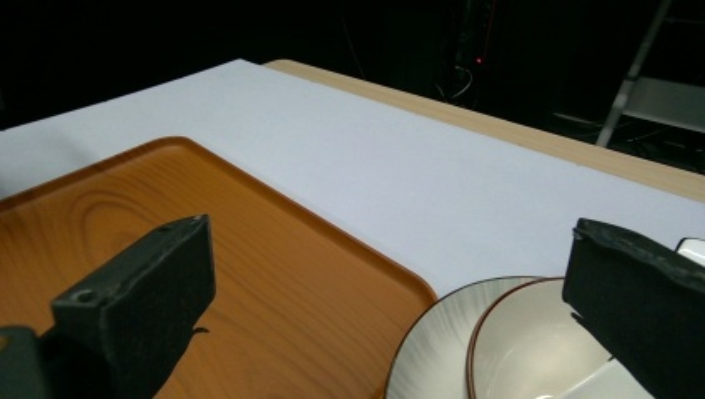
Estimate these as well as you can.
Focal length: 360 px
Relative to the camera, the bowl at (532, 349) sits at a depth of 6.7 in.
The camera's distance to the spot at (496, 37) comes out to 65.3 in.
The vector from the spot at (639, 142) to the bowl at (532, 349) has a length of 76.1 in.
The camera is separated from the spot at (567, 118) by 67.6 in.
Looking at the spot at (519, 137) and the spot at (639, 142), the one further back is the spot at (639, 142).
